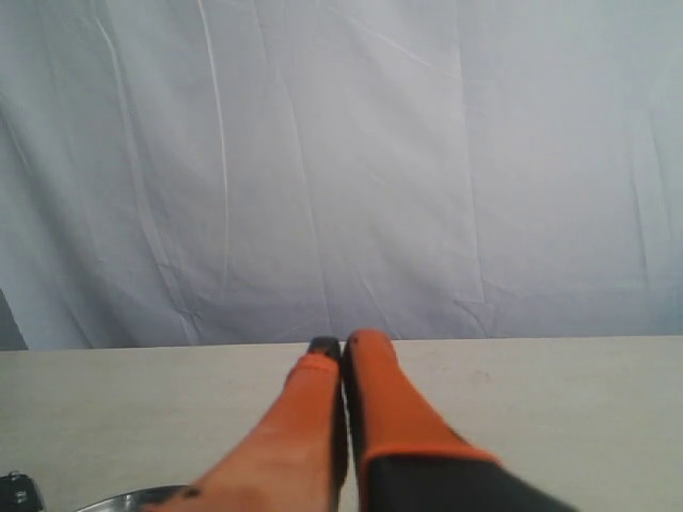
Input: camera to point (505, 223) distance pls
Output: Approx. 77.8 centimetres
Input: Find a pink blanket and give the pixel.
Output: No pink blanket in view
Input: Where in the image do you see the counter, and how far from the camera (in cm)?
Output: (587, 395), 55.5 centimetres
